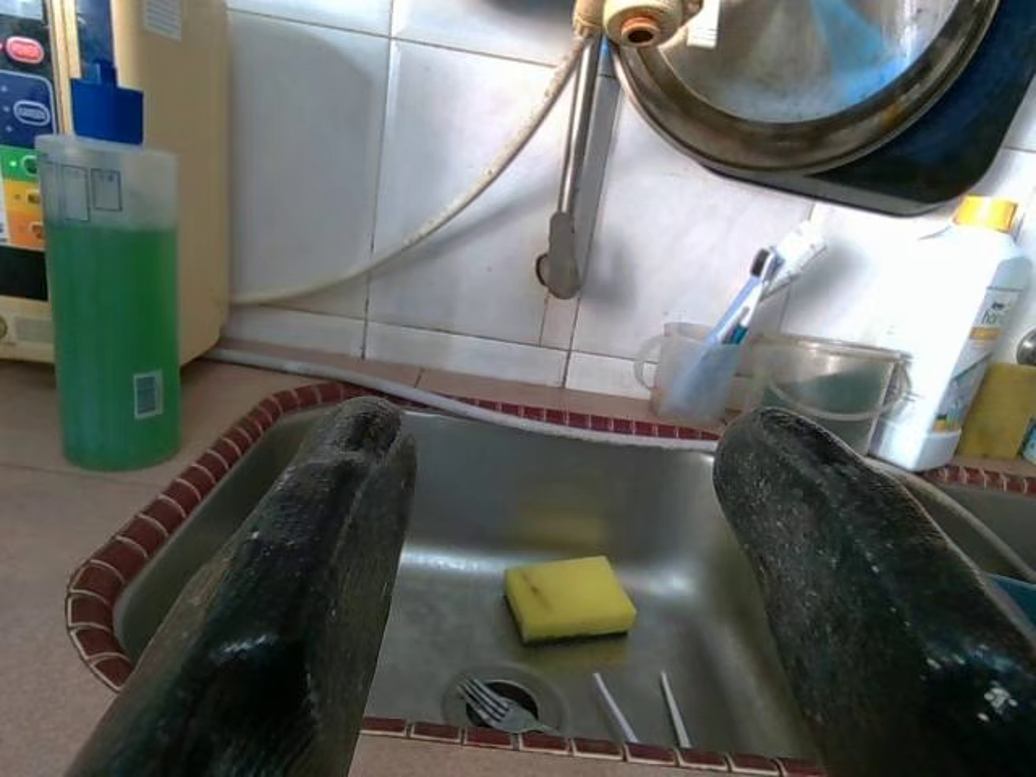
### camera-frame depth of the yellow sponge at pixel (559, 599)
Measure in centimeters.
52.9 cm

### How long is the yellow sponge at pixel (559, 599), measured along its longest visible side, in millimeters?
99 mm

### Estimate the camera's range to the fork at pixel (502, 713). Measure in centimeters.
45.1 cm

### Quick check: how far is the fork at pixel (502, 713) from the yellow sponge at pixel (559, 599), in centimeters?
10.5 cm

